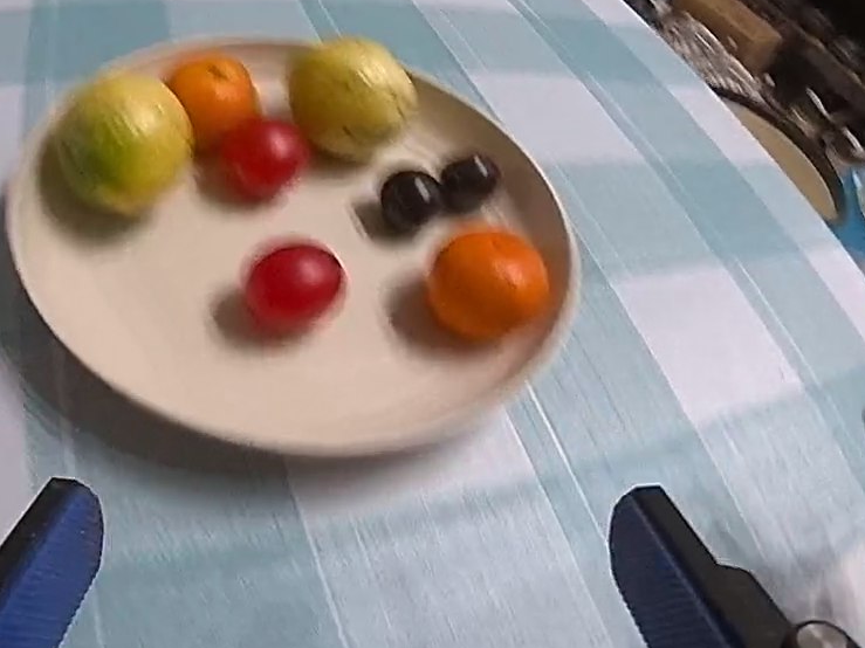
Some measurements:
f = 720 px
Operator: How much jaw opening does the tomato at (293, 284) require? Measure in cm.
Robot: About 3.3 centimetres, judging by the image.
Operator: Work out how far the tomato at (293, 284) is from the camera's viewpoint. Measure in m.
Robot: Its depth is about 0.216 metres.
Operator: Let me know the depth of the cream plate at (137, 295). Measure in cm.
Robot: I'd estimate 23.0 centimetres.
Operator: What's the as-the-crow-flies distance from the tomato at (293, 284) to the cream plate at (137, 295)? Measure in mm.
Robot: roughly 55 millimetres
